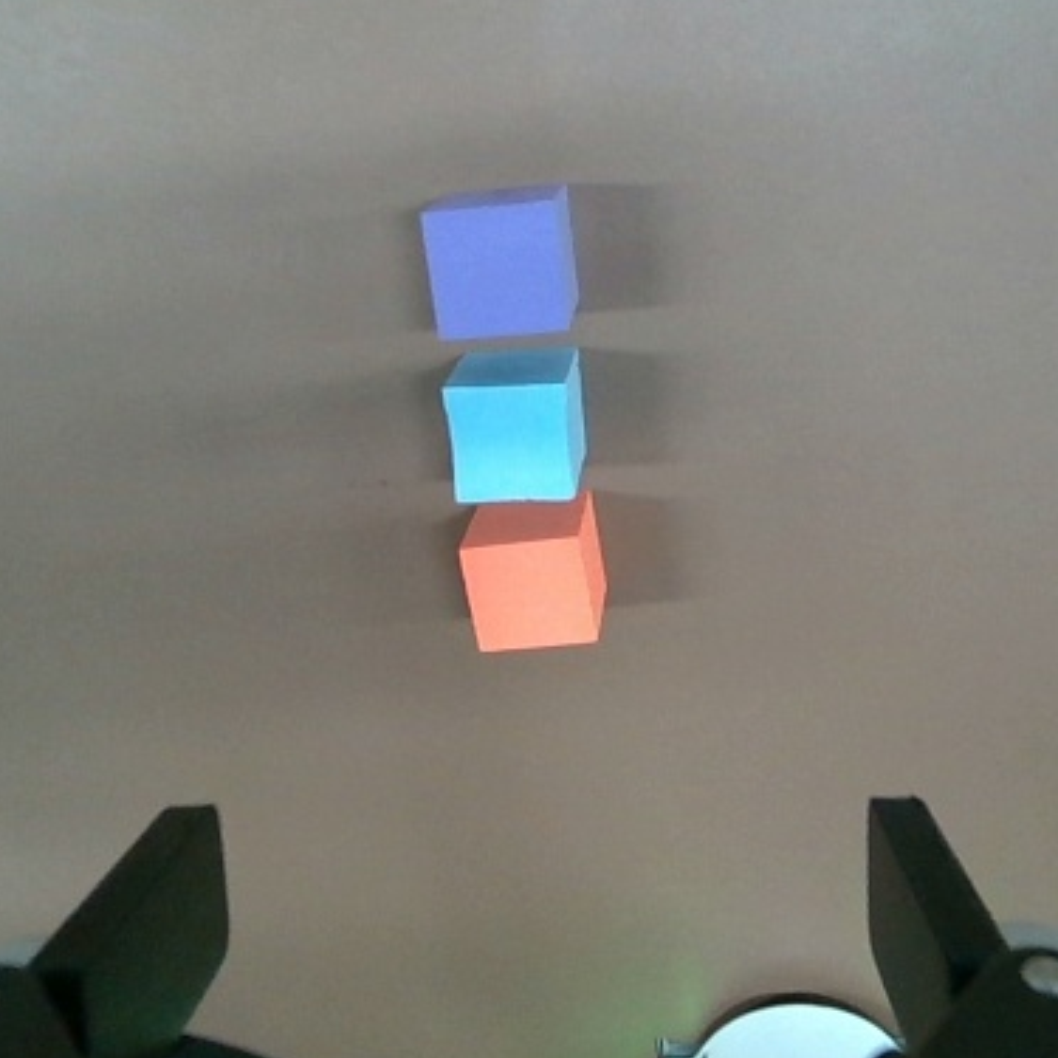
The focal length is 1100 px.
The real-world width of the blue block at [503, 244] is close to 6.4cm.
